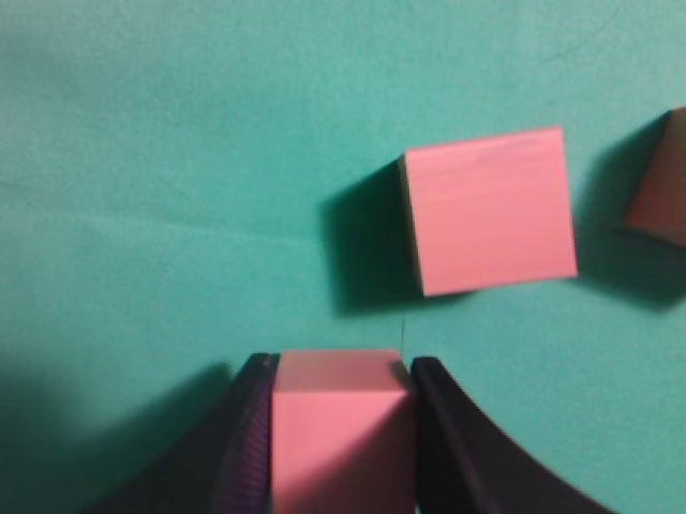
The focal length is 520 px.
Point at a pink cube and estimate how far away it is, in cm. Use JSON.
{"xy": [341, 404], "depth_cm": 10.5}
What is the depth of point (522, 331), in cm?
13.8
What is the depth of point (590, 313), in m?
0.137
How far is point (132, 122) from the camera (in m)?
0.138
